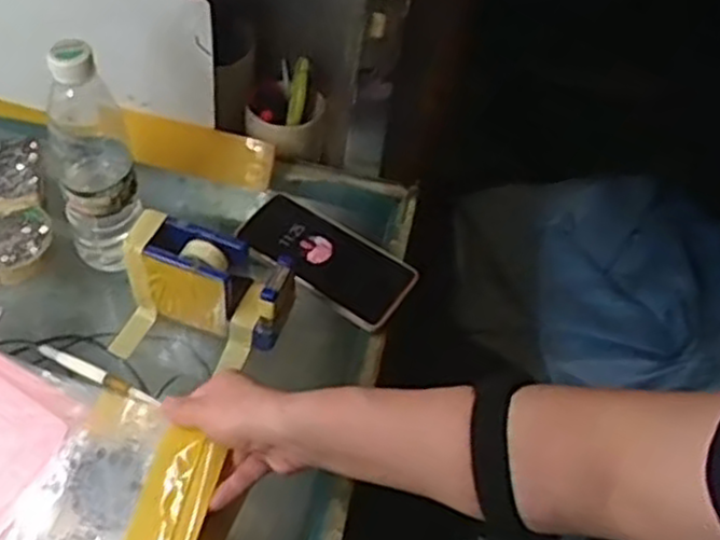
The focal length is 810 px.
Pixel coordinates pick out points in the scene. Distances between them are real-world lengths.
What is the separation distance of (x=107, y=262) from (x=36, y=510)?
0.22 metres

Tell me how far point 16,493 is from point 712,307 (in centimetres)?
83.8

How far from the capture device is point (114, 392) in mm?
630

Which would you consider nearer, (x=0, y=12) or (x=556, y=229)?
(x=0, y=12)

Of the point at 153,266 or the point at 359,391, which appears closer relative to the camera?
the point at 359,391

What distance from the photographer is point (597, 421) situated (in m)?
0.43

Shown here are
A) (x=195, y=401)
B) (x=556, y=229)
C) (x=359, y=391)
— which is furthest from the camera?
(x=556, y=229)

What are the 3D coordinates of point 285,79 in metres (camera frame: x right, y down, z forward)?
(-0.083, -0.212, 0.885)

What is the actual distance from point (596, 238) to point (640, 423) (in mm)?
784

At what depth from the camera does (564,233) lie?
1170 mm

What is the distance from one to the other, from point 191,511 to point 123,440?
7.7cm

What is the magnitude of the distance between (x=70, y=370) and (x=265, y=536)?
236 mm

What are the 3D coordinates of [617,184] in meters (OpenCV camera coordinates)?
(0.372, -0.126, 1.204)

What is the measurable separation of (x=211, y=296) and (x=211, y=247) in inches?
1.64

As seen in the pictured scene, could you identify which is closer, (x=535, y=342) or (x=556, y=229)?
(x=535, y=342)

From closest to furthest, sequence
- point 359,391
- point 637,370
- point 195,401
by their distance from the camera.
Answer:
1. point 359,391
2. point 195,401
3. point 637,370

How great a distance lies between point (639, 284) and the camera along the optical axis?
3.573 ft

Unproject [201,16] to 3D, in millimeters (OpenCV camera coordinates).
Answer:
(-141, -225, 696)

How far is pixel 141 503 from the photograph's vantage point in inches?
22.58

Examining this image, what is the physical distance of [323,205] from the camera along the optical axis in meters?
0.86

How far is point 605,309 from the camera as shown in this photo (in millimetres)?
1075

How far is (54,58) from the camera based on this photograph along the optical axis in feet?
1.83

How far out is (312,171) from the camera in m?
0.84
